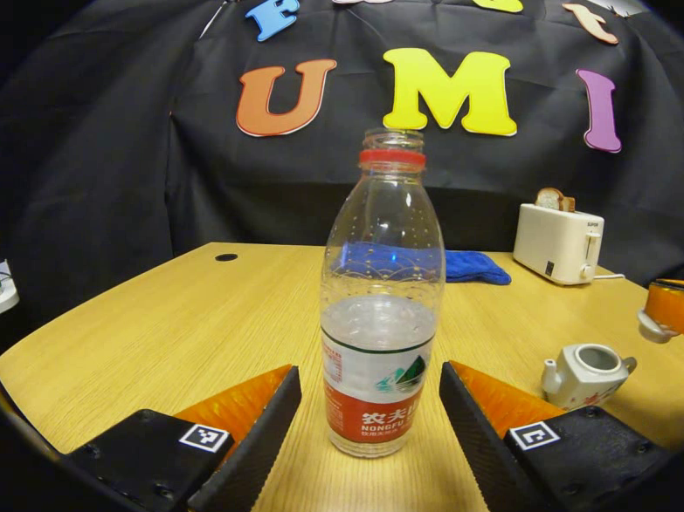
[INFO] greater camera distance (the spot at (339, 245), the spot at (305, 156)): spot at (305, 156)
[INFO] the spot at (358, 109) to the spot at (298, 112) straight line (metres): 0.15
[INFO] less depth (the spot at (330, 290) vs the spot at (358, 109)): spot at (330, 290)
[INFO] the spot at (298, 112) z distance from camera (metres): 0.61
